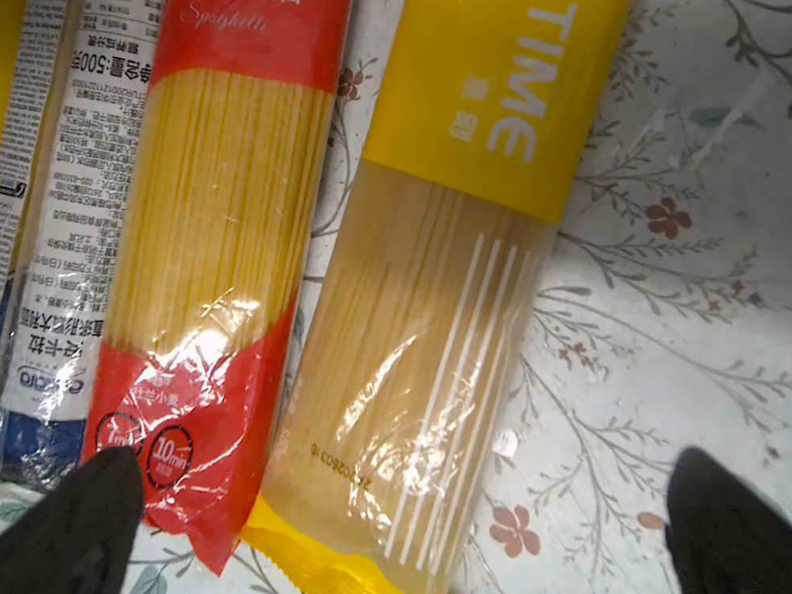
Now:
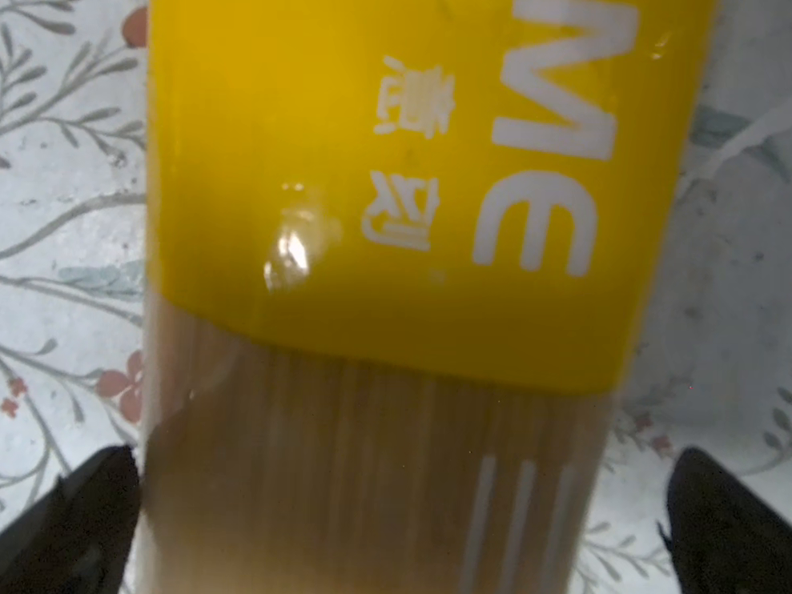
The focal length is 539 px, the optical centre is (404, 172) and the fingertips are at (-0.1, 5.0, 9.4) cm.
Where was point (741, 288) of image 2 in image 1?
[765, 193]
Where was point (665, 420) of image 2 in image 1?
[752, 283]
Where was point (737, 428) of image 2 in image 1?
out of view
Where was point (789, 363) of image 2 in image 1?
out of view
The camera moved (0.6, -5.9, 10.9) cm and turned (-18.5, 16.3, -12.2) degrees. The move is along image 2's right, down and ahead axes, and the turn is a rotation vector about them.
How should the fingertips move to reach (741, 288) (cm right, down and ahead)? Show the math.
Match in image 1: (765, 193)
Lens distortion: small
Without the rotation = (765, 193) rotated by (18.5, -16.3, 12.2) degrees = (585, 78)
Disparity in y = 78 − 288 = -210 px
Pixels from centre = 78 − 172 = -94 px
Depth = (focal length × move down − pixels from centre × move ahead) ÷ disparity = (539 × (-5.9) − (-94) × 10.9) ÷ (-210) = (-3180.1 − (-1024.6)) ÷ (-210) = -2155.5 ÷ (-210) = 10.3 cm
Right of the camera = (x − centre x) × depth ÷ focal length = (741 − 404) × 10.3 ÷ 539 = 6.4 cm
Down from the camera = (y − centre y) × depth ÷ focal length = (288 − 172) × 10.3 ÷ 539 = 2.2 cm
From the fingertips = (right, down, depth) − fingertips = (6.4, 2.2, 10.3) − (-0.1, 5.0, 9.4) = (6.5, -2.8, 0.9) cm
Between the fingers? no
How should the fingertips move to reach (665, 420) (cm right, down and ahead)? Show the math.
Match in image 1: (752, 283)
Lens distortion: small
Without the rotation = (752, 283) rotated by (18.5, -16.3, 12.2) degrees = (549, 151)
Disparity in y = 151 − 420 = -269 px
Pixels from centre = 151 − 172 = -21 px
Depth = (focal length × move down − pixels from centre × move ahead) ÷ disparity = (539 × (-5.9) − (-21) × 10.9) ÷ (-269) = (-3180.1 − (-228.9)) ÷ (-269) = -2951.2 ÷ (-269) = 11.0 cm
Right of the camera ≈ 5.3 cm
Down from the camera ≈ 4.8 cm
From the fingertips = (right, down, depth) − fingertips = (5.3, 4.8, 11.0) − (-0.1, 5.0, 9.4) = (5.4, -0.2, 1.6) cm
Between the fingers? no
